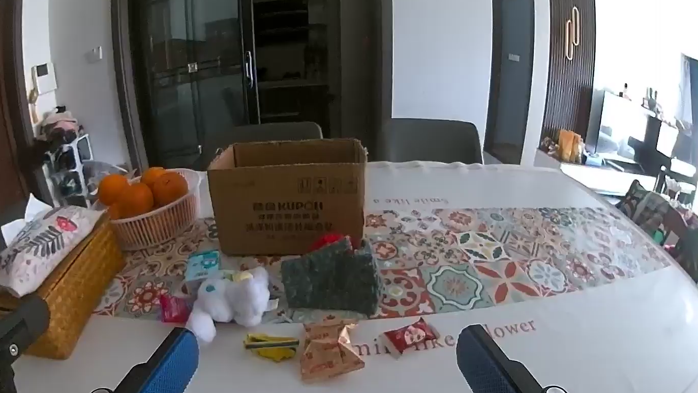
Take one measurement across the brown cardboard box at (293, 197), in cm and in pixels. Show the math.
Actual size ≈ 22.6 cm
Opposite edges: (212, 201), (364, 194)
Size in pixels = √((364 − 212)² + (201 − 194)²) = 152 px
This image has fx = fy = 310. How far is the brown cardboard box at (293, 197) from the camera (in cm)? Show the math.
Distance from the camera = focal length × actual size / size in pixels = 310 × 22.6 / 152 = 46.1 cm
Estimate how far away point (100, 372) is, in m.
0.296
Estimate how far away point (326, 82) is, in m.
1.718
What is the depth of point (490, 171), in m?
0.825
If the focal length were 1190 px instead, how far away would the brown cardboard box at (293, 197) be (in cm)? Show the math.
Distance from the camera = focal length × actual size / size in pixels = 1190 × 22.6 / 152 = 176.9 cm
